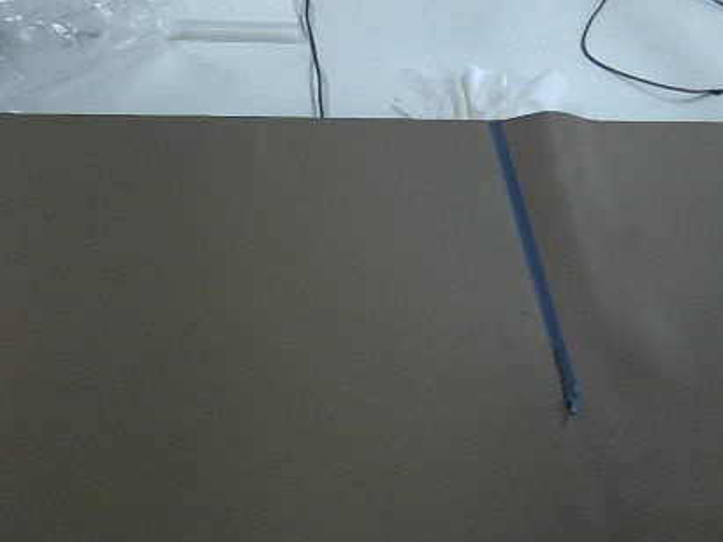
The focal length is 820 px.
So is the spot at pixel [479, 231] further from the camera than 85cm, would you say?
no
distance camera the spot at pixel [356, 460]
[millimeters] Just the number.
491
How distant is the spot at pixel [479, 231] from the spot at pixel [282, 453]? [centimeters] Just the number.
21.7
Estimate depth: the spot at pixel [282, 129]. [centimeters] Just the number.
60.8
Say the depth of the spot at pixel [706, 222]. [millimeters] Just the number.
639
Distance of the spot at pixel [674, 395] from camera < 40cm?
no
